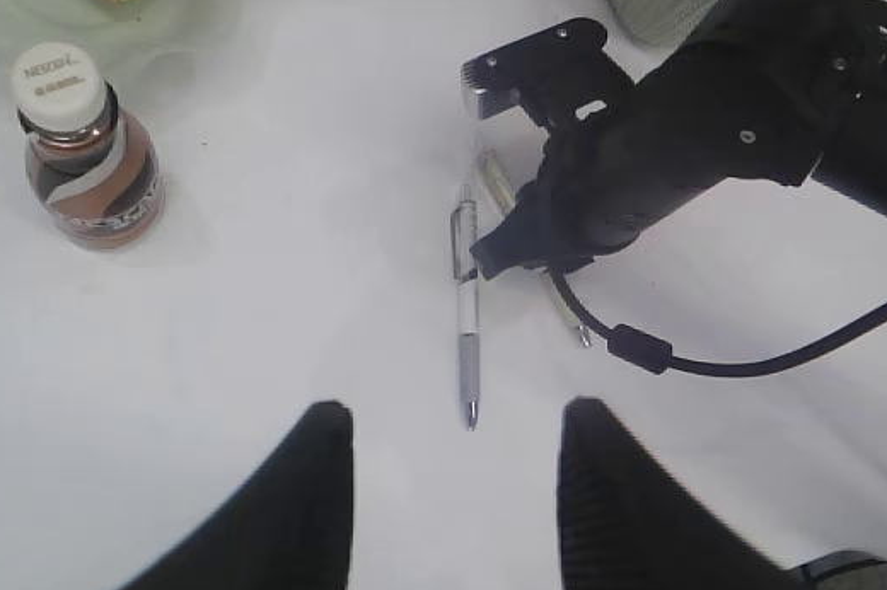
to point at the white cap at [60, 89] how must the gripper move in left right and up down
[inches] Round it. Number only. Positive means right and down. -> (-6, +0)
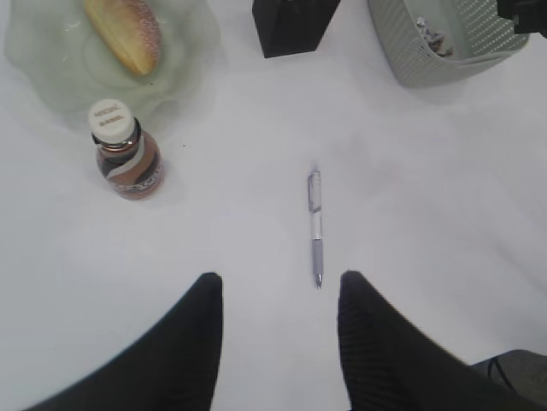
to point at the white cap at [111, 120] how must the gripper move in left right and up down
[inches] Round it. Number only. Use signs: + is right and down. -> (-5, +0)
